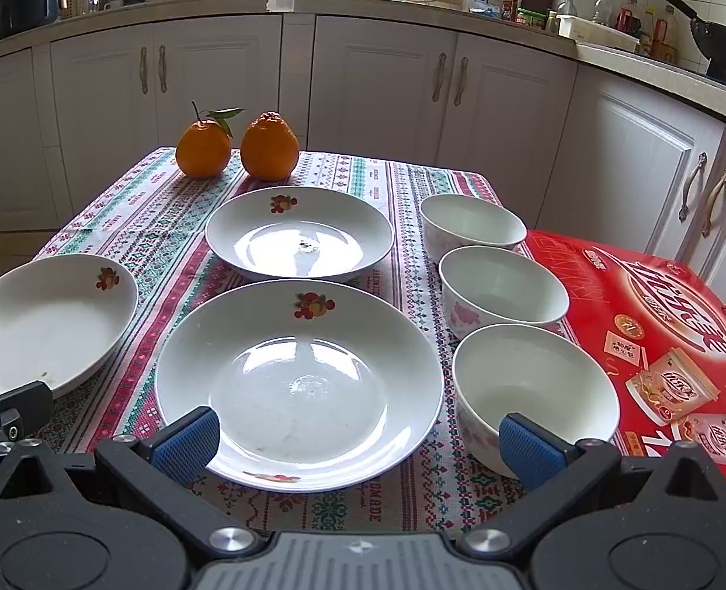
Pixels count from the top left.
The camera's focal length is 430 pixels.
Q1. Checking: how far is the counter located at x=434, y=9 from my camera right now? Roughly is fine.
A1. 93 centimeters

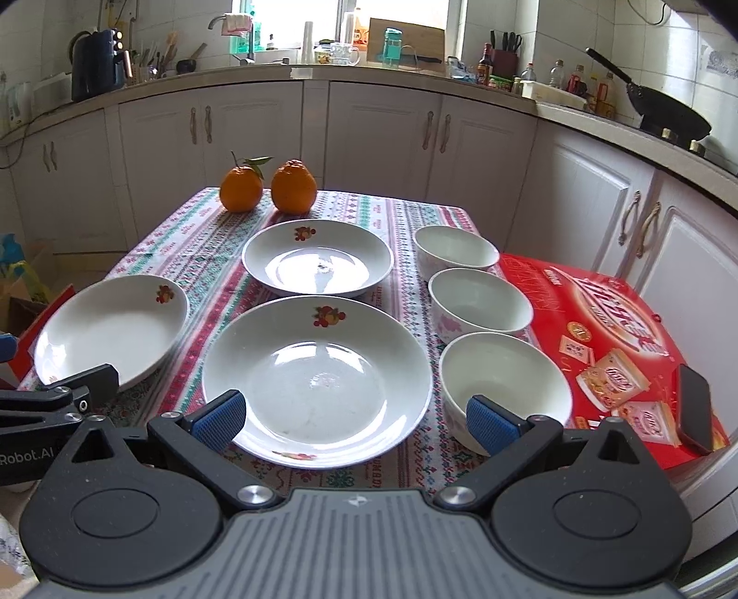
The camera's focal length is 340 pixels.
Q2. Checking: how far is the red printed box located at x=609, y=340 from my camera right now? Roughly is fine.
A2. 39 centimeters

